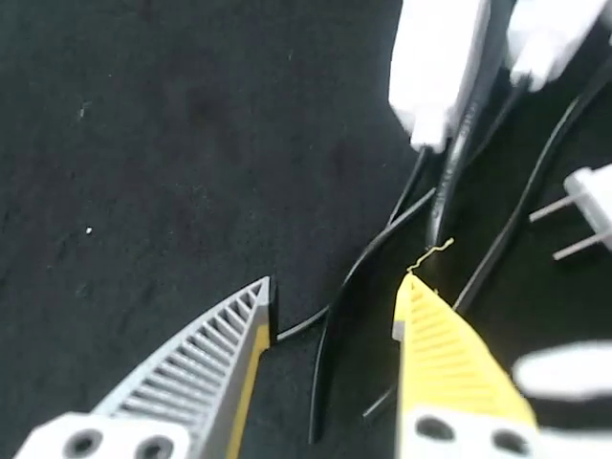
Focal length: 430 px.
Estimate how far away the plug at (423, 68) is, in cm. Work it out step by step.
Physical span: about 2.3 cm
Edges: (391, 62), (474, 79)
Span in the image = sqrt((474 - 391)^2 + (79 - 62)^2) = 85 px
Distance = focal length * physical span / span in the image = 430 * 2.3 / 85 = 11.6 cm
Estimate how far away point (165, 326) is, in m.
0.160
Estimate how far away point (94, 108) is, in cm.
18.3
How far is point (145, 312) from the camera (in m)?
0.163
